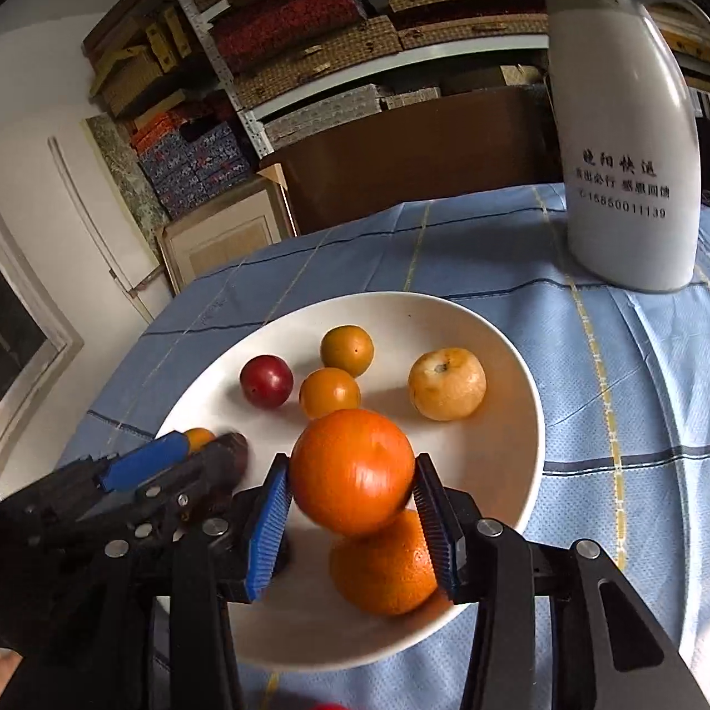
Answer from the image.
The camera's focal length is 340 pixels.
Compare the depth of the small orange fruit at column 328, row 390 and the dark fruit at column 266, row 377; which is closer to the camera?
A: the small orange fruit
B: the dark fruit
A
How wide is the dark fruit at column 266, row 377, so I know how far to open the claw?
A: 20 millimeters
B: 69 millimeters
C: 11 millimeters
D: 37 millimeters
D
Need depth of the plate at column 303, row 625 from the camera.
A: 230 millimeters
B: 771 millimeters
C: 421 millimeters
D: 126 millimeters
D
